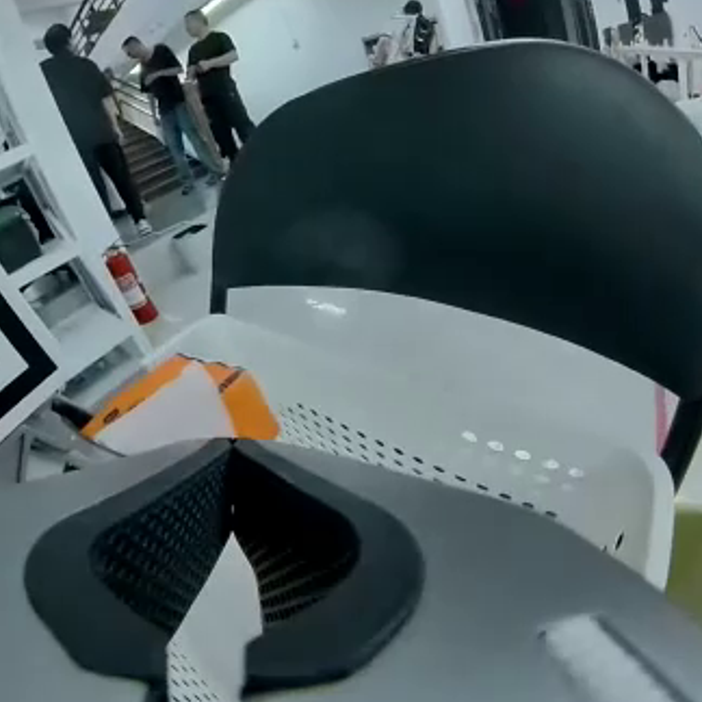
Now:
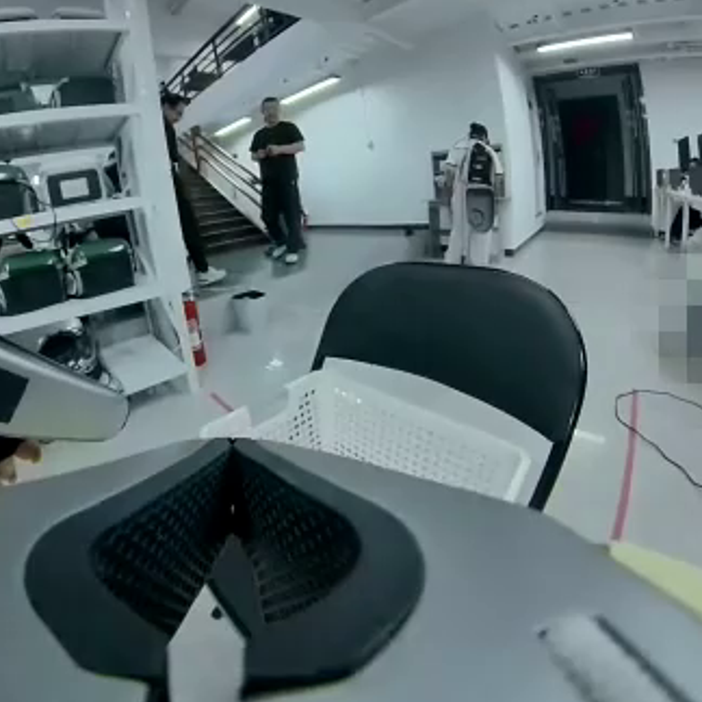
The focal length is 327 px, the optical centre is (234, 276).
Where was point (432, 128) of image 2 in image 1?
[359, 15]
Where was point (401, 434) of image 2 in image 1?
[366, 417]
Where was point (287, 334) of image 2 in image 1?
hidden
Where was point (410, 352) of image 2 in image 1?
[357, 250]
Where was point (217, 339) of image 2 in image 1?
[164, 288]
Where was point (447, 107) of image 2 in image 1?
out of view
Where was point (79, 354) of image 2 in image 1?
hidden
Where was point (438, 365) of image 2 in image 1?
[416, 264]
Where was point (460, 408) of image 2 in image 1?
[475, 344]
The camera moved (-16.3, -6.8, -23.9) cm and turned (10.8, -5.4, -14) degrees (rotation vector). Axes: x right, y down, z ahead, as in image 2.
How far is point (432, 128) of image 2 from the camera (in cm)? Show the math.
Match in image 1: (359, 15)
Lens distortion: too large to triangulate
Estimated depth: about 352.9 cm
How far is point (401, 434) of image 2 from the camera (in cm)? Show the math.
Match in image 1: (366, 417)
Lens distortion: too large to triangulate
Estimated depth: about 42.6 cm
